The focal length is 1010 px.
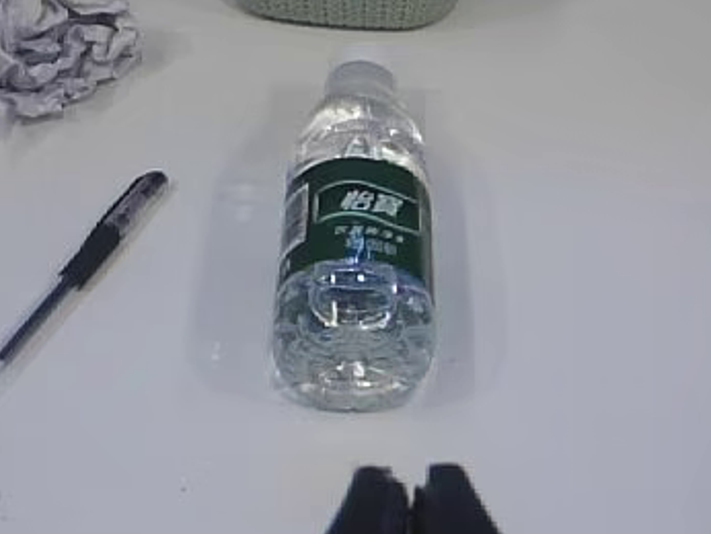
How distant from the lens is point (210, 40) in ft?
1.76

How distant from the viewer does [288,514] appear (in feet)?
1.18

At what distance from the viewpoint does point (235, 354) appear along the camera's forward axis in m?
0.41

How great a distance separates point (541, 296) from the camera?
1.396ft

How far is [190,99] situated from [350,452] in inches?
8.43

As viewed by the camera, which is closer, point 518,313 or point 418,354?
point 418,354

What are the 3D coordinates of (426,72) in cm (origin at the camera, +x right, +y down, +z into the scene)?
(3.7, -10.1, 52.3)

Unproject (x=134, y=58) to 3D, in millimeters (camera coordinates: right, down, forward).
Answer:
(-109, -104, 513)

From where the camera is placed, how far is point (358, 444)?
37.9cm

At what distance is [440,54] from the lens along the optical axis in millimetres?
533

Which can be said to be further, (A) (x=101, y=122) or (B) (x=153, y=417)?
(A) (x=101, y=122)

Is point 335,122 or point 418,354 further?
point 335,122

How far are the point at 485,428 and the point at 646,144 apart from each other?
0.608ft

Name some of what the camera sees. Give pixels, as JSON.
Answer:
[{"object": "water bottle", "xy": [352, 239]}]

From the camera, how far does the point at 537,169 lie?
477 millimetres

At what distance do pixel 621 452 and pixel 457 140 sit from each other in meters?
0.18

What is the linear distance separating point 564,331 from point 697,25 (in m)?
0.23

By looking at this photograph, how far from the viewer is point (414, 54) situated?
1.747ft
